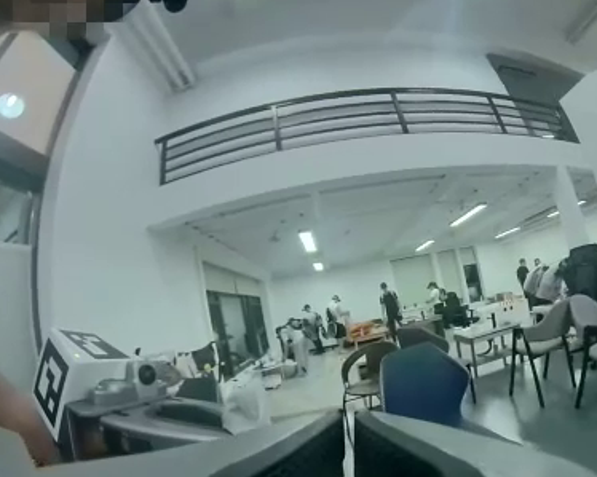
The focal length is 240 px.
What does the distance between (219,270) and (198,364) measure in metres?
3.27

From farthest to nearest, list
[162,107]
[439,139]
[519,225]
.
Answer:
[519,225] > [162,107] > [439,139]

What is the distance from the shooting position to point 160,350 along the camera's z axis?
2619 mm

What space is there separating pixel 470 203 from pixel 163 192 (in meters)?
5.48

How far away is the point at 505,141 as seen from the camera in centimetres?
265.6

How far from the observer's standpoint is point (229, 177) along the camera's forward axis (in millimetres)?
2986

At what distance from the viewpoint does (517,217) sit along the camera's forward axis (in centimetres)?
507.2

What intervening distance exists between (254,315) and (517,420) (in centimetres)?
579.9

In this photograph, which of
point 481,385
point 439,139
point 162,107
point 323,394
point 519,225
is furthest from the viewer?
point 519,225

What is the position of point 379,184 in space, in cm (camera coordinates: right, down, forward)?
(116.2, -83.4, 348.7)

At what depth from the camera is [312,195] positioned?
3405 mm

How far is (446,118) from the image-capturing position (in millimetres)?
3114

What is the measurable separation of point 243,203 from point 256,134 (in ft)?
3.42

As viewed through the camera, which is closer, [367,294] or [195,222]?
[195,222]

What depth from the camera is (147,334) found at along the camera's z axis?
251.3 cm

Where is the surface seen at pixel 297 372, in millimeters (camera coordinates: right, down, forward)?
(-101, 3057, 5027)

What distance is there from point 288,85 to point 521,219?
6.60 m

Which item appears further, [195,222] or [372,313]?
[372,313]

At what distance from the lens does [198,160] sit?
11.150 feet

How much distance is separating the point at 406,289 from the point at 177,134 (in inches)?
225.14

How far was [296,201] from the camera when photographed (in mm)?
3693

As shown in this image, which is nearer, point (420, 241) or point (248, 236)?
point (248, 236)

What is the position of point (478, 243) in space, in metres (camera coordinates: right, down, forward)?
(4.742, -0.072, 5.422)
